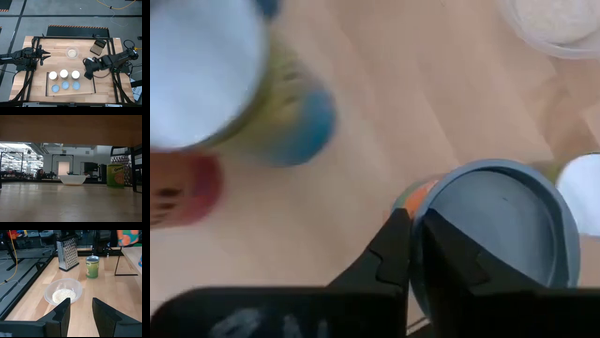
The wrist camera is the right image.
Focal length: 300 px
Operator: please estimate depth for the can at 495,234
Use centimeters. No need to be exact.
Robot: 11 centimeters
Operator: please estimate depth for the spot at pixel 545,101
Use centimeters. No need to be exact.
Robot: 33 centimeters
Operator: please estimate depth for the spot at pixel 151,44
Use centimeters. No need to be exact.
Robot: 12 centimeters
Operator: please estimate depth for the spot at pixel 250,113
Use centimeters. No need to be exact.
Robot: 12 centimeters
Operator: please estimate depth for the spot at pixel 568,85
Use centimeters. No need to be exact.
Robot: 32 centimeters
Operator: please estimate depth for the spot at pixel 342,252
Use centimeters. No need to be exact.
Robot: 20 centimeters
